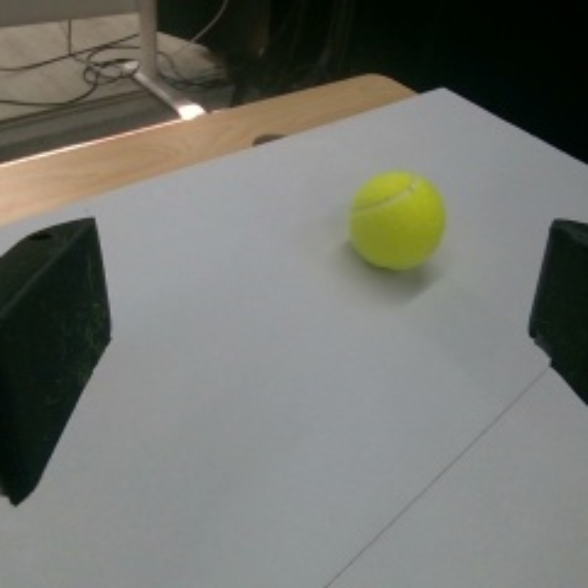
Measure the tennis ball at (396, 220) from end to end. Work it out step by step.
Physical size: about 6.7 cm
Edges: (396, 170), (396, 270)
Size in the image = 270 - 170 = 100 px
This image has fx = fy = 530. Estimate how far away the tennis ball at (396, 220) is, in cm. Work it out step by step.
Depth = focal length * physical size / size in the image = 530 * 6.7 / 100 = 35.5 cm
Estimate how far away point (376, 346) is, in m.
0.324
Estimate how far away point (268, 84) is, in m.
1.956
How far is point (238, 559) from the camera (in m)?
0.222
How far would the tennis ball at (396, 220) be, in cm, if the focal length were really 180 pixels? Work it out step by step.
Depth = focal length * physical size / size in the image = 180 * 6.7 / 100 = 12.1 cm
